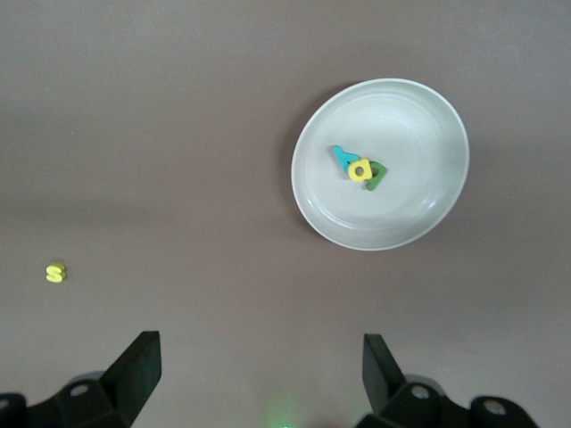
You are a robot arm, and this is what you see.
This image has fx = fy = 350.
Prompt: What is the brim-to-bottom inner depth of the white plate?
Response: Approx. 2.1 cm

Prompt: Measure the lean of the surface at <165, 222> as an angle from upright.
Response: Approx. 90 degrees

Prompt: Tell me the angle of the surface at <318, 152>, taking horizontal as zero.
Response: Approx. 10 degrees

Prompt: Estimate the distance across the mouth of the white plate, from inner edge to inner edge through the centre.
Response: Approx. 18.9 cm

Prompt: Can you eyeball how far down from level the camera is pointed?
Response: Approx. 66 degrees

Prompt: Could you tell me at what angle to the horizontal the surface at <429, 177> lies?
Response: Approx. 15 degrees

